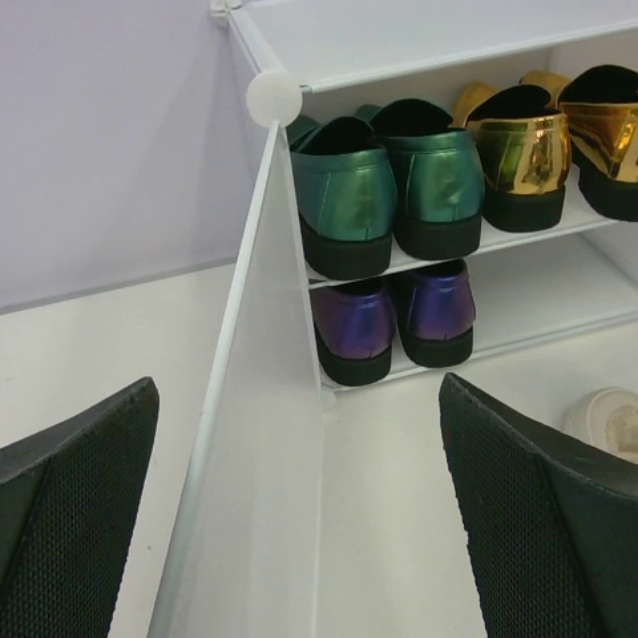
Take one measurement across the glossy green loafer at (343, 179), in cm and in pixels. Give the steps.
True size ≈ 14.2 cm
Opposite edges: (335, 119), (358, 278)
Size in the image = √((358 - 335)² + (278 - 119)²) = 161 px
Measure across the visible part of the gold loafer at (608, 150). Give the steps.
True size ≈ 14.5 cm
Opposite edges: (601, 67), (615, 218)
Size in the image = √((615 - 601)² + (218 - 67)²) = 152 px
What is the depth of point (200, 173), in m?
0.672
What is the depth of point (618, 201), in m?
0.464
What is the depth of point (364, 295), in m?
0.488
